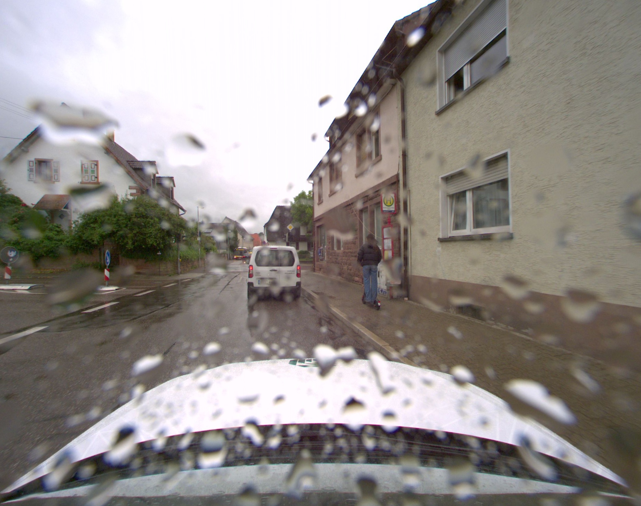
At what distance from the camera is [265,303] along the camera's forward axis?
8702 millimetres

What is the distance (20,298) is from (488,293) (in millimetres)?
13570

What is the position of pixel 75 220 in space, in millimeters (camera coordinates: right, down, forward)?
(-14173, -1861, 15756)

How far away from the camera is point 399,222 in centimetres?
842

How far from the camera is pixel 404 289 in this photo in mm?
7957

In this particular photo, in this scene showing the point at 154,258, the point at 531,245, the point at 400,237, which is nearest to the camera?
the point at 531,245

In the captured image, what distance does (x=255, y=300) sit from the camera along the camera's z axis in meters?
8.78

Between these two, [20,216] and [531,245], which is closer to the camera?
[531,245]

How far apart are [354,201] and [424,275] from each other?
5.66 m

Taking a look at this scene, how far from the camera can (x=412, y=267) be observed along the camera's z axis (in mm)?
7821

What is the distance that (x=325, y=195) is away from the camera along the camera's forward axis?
667 inches

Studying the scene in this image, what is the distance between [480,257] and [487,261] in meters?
0.18

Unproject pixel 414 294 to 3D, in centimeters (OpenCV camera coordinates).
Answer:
(250, 111, 774)

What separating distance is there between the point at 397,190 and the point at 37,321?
9.88 m

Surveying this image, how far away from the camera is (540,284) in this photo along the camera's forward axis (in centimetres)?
441

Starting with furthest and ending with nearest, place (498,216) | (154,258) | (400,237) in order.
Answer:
(154,258) > (400,237) > (498,216)

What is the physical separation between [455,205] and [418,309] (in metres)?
2.52

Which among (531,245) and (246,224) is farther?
(246,224)

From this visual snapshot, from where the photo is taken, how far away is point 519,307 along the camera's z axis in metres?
4.73

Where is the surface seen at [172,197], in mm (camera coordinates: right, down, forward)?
(-14743, -5424, 27518)

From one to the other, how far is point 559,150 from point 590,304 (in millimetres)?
2098

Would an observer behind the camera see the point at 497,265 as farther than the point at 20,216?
No

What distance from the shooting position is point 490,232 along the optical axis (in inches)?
218
